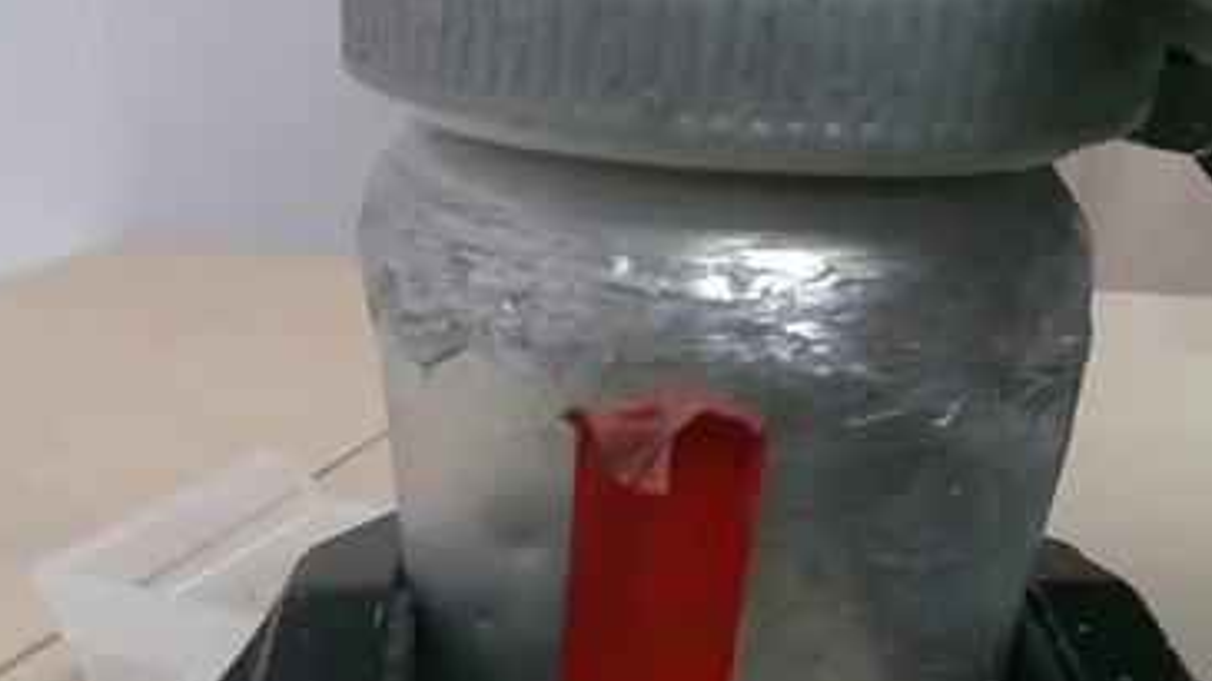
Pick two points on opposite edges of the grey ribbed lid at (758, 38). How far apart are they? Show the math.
True size ≈ 4.1 cm
Edge pixels: (343, 18), (1156, 59)
Apparent size = sqrt((1156 - 343)^2 + (59 - 18)^2) = 814 px
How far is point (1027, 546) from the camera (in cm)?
7.3
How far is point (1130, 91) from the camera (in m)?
0.064
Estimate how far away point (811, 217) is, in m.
0.062
